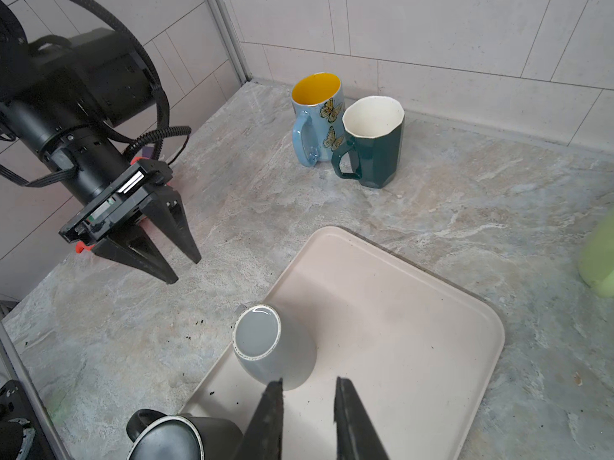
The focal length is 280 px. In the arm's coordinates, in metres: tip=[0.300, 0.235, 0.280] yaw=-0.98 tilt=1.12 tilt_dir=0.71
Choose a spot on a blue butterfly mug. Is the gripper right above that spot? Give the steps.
Blue butterfly mug: at (324, 125)
Spot straight below the gripper: (362, 438)
Offset right in the image: about -0.008 m
Offset up in the image: about 0.392 m
Image right, in the arm's axes = (cos(yaw), sin(yaw)) = (cos(-0.98), sin(-0.98)) = (0.557, -0.830)
Image up, in the arm's axes = (-sin(yaw), cos(yaw)) = (0.830, 0.557)
Move = offset right * image right + offset up * image up = -0.008 * (0.557, -0.830) + 0.392 * (0.830, 0.557) = (0.321, 0.225) m
Target = tip + move = (0.300, 0.235) + (0.321, 0.225) = (0.621, 0.460) m
Distance to move = sqrt(0.321^2 + 0.225^2) = 0.392 m
Lined up (within 0.02 m)? 0.392 >= 0.02, so no
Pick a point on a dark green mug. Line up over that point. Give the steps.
Dark green mug: at (374, 116)
Spot straight below the gripper: (362, 438)
Offset right in the image: about 0.071 m
Offset up in the image: about 0.369 m
Image right, in the arm's axes = (cos(yaw), sin(yaw)) = (cos(-0.98), sin(-0.98)) = (0.557, -0.830)
Image up, in the arm's axes = (-sin(yaw), cos(yaw)) = (0.830, 0.557)
Move = offset right * image right + offset up * image up = 0.071 * (0.557, -0.830) + 0.369 * (0.830, 0.557) = (0.346, 0.147) m
Target = tip + move = (0.300, 0.235) + (0.346, 0.147) = (0.646, 0.382) m
Distance to move = sqrt(0.346^2 + 0.147^2) = 0.376 m
Lined up already (within 0.02 m)? 0.376 >= 0.02, so no
